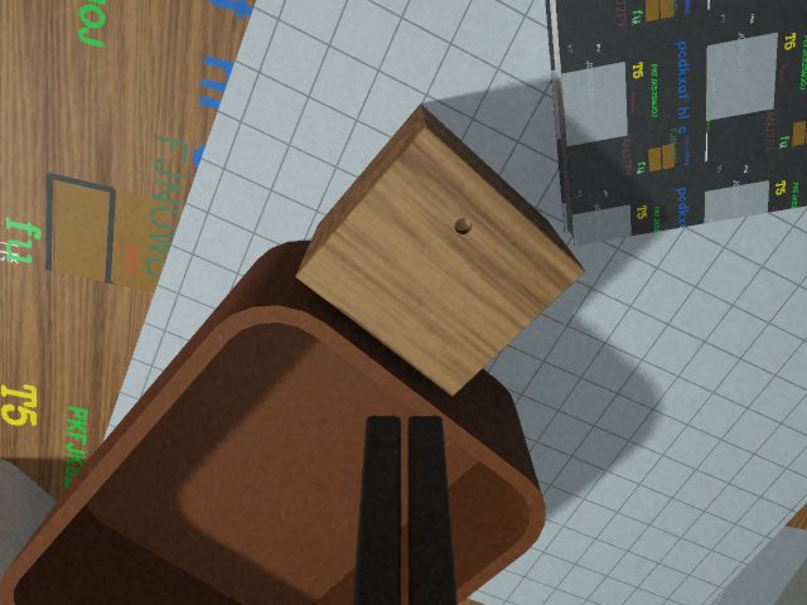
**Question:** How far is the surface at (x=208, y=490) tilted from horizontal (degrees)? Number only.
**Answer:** 0

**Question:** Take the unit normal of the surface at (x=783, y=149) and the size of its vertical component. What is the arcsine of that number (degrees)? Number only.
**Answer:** 90

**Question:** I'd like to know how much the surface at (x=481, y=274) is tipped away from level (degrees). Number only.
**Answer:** 0

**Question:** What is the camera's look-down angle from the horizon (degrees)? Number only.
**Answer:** 66

